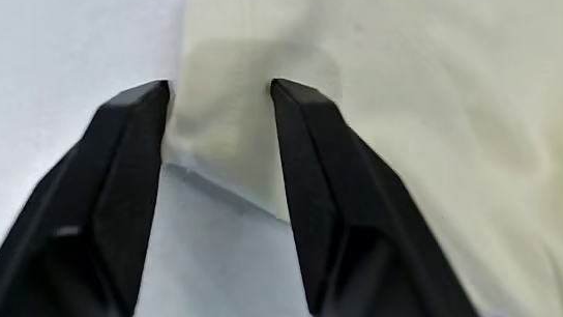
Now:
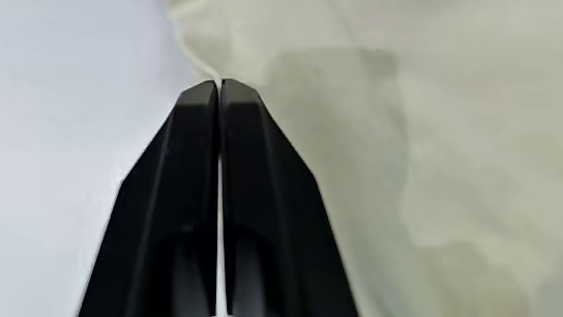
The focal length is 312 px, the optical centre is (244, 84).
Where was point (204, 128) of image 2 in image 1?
on the gripper
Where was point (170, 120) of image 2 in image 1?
on the gripper
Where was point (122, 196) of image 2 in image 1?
on the gripper
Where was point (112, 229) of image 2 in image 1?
on the gripper
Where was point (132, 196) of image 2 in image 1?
on the gripper
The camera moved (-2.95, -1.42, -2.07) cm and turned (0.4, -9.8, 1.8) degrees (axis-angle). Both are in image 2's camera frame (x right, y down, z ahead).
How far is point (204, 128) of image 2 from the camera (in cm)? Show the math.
Match in image 1: it moves with the camera, so can't triangulate
Depth ~ 6.9 cm
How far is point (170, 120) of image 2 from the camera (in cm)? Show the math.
Match in image 1: it moves with the camera, so can't triangulate
Depth ~ 7.2 cm
